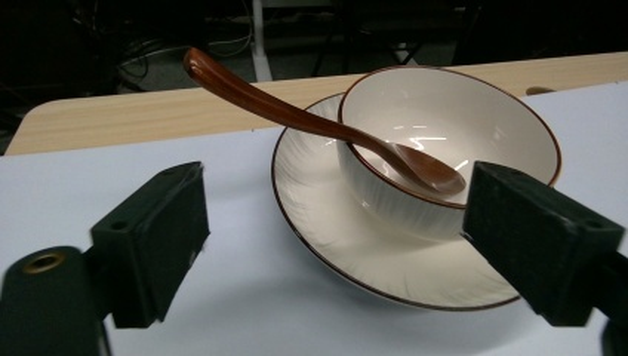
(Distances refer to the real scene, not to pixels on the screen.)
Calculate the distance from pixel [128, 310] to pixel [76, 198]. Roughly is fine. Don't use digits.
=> seven inches
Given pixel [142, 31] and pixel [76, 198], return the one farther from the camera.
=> pixel [142, 31]
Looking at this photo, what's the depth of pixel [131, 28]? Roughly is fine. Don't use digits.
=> sixty-one inches
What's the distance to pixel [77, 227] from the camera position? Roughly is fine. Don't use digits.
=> eight inches
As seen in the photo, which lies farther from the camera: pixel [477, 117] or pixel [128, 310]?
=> pixel [477, 117]
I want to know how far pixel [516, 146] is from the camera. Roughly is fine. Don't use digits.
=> seven inches
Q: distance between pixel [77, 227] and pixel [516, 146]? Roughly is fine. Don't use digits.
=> ten inches
